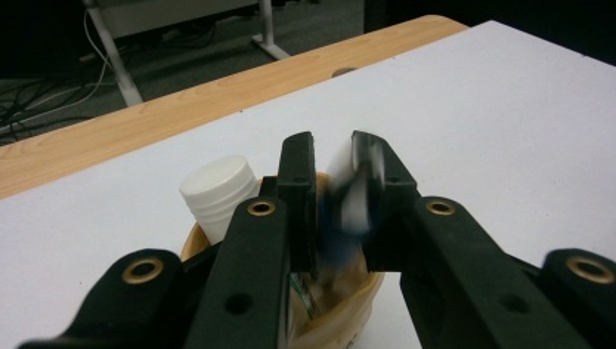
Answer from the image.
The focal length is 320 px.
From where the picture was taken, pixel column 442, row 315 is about 6.1 cm away.
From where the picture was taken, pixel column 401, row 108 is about 31.2 cm away.
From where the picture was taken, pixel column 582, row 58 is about 38.2 cm away.
